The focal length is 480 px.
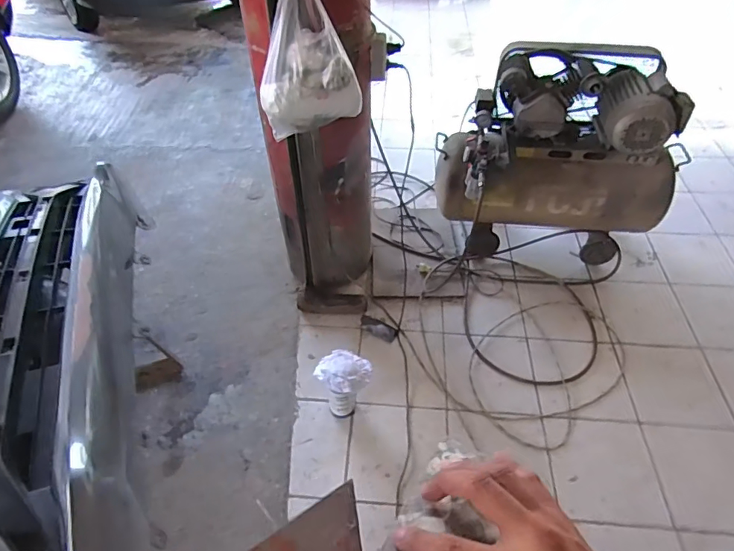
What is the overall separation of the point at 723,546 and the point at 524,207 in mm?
1201

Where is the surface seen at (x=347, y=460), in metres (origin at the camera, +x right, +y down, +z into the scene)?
(-0.062, 0.583, 1.547)

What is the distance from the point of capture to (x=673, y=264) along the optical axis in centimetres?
216.3

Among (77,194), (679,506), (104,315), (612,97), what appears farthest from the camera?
(612,97)

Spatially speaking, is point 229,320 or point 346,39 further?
point 229,320

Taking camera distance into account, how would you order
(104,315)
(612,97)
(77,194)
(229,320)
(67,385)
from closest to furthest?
(67,385)
(104,315)
(77,194)
(612,97)
(229,320)

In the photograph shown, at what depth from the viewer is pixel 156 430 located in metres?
1.625

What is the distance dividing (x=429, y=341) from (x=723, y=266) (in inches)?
54.40

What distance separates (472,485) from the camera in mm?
333

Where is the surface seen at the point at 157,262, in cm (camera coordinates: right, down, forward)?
(-94.1, -6.2, 213.8)

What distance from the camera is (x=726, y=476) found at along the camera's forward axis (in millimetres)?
1510

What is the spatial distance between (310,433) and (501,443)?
613mm

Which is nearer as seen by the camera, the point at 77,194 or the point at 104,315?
the point at 104,315

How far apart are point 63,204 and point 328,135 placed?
763 millimetres

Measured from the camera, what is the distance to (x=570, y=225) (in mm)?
1975

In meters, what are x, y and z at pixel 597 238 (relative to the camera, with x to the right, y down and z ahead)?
(0.971, -0.159, 2.053)

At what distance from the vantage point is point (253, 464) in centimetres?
152.9

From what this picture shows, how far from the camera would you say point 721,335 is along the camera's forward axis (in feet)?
6.203

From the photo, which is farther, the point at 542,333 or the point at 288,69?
the point at 542,333

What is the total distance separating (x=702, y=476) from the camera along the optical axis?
1511 millimetres

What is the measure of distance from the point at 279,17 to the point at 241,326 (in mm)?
1181

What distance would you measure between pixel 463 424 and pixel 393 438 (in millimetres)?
240

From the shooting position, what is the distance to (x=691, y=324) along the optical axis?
76.28 inches
